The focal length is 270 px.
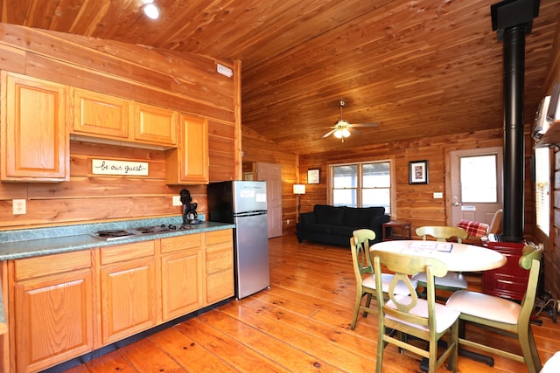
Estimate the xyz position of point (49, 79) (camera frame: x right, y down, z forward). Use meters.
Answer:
(-1.98, -0.92, 2.28)

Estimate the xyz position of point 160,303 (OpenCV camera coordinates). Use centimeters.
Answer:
(-106, 104, 237)

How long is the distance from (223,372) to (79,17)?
3.01 meters

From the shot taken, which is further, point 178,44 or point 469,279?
point 469,279

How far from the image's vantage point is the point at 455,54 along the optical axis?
3422 mm

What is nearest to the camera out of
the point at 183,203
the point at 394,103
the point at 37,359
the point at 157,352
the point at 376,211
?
the point at 37,359

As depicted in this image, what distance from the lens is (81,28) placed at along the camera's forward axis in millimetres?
2340

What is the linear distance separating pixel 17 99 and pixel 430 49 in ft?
13.9

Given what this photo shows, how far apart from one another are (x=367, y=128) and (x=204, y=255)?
15.0ft

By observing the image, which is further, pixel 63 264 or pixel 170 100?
pixel 170 100

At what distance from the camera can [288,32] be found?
3064mm

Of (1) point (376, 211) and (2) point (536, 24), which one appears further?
(1) point (376, 211)

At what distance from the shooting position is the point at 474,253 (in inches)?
82.2

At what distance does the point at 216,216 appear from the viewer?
3301 millimetres

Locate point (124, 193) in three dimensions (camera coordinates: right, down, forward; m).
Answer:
(-1.60, 0.07, 2.73)

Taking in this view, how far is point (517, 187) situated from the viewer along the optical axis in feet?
9.07

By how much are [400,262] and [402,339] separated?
816mm

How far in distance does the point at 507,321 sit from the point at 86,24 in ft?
12.7

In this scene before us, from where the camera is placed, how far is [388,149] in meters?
6.44

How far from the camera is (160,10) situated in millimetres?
2350

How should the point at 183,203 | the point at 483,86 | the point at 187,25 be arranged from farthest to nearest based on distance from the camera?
the point at 483,86 → the point at 183,203 → the point at 187,25

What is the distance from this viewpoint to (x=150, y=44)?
9.41ft

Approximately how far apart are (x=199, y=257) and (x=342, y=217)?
4.37 m
